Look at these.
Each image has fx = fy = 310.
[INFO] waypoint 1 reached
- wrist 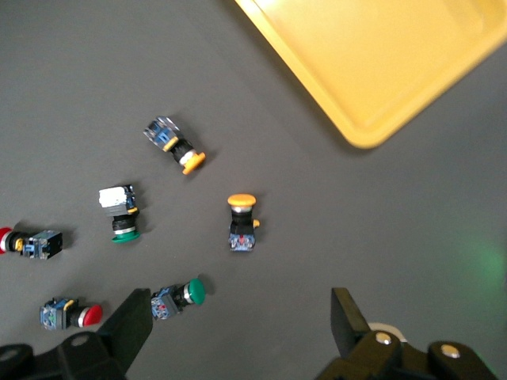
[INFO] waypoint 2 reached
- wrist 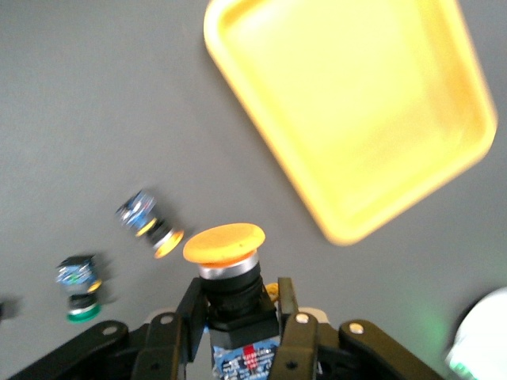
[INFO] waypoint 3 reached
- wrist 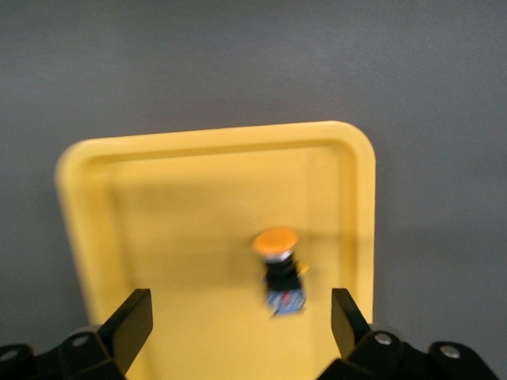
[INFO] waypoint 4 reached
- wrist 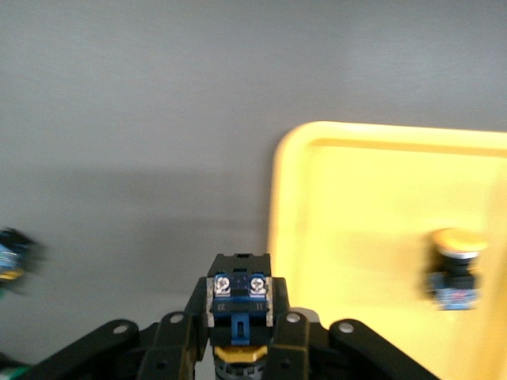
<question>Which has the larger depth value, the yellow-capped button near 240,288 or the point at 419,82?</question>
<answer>point at 419,82</answer>
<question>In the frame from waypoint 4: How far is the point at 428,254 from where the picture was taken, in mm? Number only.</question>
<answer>320</answer>
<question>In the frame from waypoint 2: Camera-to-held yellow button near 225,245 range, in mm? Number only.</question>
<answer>141</answer>
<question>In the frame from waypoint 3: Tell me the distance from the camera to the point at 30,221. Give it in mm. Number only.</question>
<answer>305</answer>
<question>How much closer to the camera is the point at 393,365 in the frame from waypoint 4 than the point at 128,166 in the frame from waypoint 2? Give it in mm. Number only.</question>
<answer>284</answer>
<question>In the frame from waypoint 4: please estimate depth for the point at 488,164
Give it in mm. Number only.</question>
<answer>292</answer>
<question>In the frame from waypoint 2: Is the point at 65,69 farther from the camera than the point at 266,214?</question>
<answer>no</answer>
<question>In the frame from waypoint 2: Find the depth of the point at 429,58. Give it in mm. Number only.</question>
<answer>388</answer>
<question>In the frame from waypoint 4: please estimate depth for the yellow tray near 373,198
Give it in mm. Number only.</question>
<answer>307</answer>
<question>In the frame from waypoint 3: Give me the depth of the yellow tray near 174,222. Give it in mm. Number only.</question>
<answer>296</answer>
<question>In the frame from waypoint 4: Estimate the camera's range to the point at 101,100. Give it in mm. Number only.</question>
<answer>302</answer>
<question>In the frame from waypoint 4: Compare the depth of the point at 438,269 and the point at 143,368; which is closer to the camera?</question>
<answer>point at 143,368</answer>
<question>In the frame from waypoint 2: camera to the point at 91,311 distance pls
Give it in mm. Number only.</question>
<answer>390</answer>
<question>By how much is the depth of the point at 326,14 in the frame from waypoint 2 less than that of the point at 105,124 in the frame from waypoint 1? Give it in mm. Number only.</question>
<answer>71</answer>
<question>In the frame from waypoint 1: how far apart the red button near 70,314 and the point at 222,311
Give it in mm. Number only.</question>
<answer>227</answer>
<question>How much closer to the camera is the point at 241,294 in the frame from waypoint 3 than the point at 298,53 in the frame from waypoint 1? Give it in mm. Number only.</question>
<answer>90</answer>
